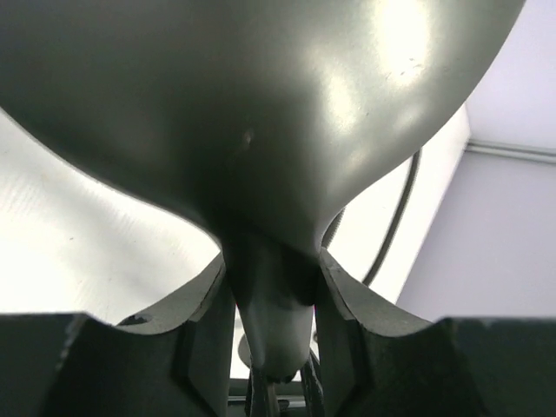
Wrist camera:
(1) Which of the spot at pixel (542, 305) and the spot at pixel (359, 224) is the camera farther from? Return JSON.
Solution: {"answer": "spot at pixel (542, 305)"}
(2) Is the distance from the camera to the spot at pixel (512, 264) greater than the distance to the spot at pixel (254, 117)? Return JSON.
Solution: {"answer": true}
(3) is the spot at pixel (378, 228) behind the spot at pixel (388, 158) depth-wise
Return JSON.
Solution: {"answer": true}
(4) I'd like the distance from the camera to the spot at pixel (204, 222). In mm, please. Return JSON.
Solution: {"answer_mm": 93}
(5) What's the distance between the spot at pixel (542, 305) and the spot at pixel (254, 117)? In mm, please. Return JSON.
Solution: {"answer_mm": 878}
